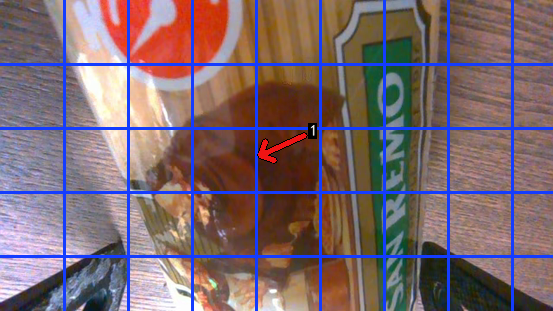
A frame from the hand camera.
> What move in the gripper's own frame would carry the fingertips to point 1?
0.2 cm left, 5.2 cm up, 3.2 cm back
